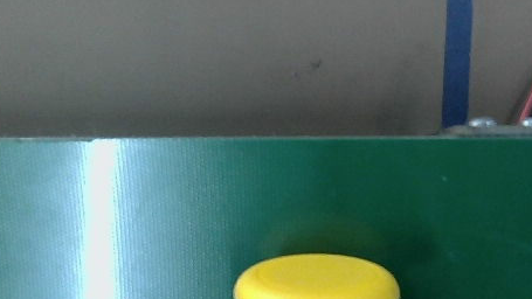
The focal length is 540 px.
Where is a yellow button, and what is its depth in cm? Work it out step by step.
Pixel: (305, 293)
Edges: (234, 294), (399, 294)
Size in the image = 399 - 234 = 165 px
Actual size ≈ 4.0 cm
Depth = focal length · actual size / size in the image = 540 · 4.0 / 165 = 13.1 cm
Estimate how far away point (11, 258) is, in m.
0.154
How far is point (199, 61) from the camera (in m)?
0.218
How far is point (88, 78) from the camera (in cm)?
21.9
